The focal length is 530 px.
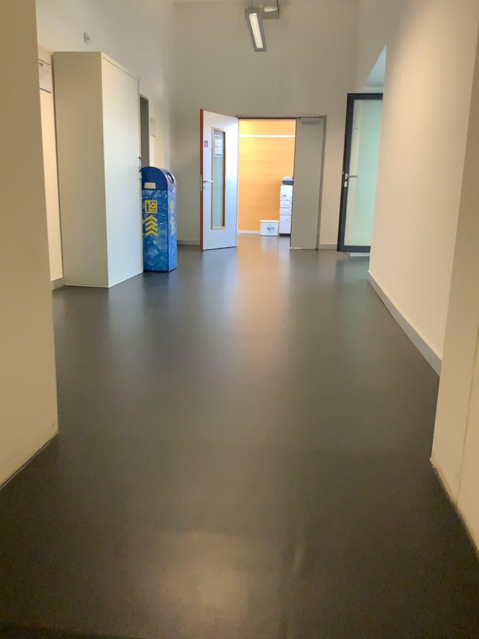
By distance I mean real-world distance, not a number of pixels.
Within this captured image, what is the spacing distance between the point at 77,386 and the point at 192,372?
52 cm

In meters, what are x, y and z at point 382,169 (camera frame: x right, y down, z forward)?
(1.10, -1.09, 4.06)

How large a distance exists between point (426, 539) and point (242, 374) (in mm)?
1275

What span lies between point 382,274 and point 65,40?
12.0 ft

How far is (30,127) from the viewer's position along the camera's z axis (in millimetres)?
1458

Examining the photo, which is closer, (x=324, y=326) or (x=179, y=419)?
(x=179, y=419)

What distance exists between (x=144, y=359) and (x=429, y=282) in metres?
1.48

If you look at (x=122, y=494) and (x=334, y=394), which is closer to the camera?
(x=122, y=494)

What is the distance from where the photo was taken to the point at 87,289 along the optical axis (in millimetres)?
4562

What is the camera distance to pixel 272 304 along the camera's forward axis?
3.92m

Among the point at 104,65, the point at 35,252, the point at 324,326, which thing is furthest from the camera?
the point at 104,65

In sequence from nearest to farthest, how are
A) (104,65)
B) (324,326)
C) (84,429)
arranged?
(84,429)
(324,326)
(104,65)

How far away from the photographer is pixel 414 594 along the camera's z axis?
1.09 m

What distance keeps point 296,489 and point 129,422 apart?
27.5 inches

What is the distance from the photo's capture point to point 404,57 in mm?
3676

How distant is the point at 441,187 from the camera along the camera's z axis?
8.52 feet

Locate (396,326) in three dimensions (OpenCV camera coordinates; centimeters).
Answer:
(100, 9, 335)

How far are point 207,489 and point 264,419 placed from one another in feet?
1.74

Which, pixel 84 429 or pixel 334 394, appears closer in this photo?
pixel 84 429

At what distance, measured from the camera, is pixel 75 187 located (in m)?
4.42

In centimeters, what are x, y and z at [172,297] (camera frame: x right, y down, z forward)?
(-53, -12, 423)

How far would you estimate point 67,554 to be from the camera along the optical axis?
3.90 ft

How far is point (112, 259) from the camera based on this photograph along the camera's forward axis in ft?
15.5
